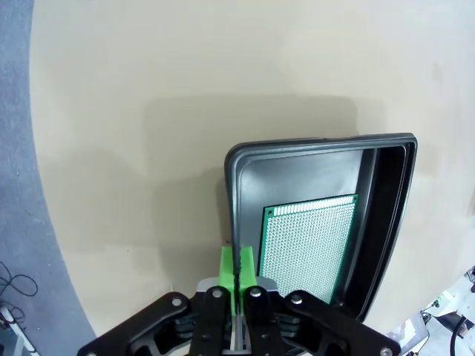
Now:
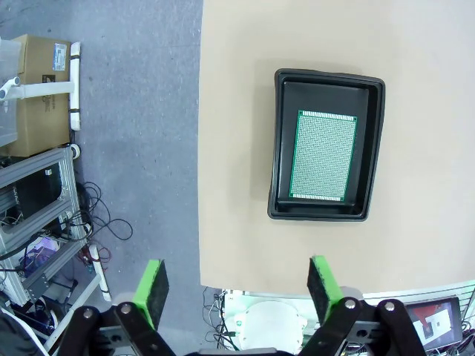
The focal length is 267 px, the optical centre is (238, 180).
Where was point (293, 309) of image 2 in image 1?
out of view
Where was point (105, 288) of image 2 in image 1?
[31, 348]
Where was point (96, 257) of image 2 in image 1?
[10, 319]
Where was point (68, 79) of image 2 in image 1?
out of view
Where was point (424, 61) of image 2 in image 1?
[437, 85]
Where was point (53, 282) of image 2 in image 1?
out of view
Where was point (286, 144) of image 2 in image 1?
hidden
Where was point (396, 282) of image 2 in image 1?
hidden
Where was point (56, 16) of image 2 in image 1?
out of view
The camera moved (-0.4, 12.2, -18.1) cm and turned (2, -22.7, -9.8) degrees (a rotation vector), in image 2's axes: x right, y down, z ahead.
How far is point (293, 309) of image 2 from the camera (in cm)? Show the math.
In image 1: out of view, so can't triangulate
Depth ≈ 59.3 cm
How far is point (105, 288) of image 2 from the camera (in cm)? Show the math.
In image 1: (31, 348)
Lens distortion: too large to triangulate
Depth ≈ 165.2 cm
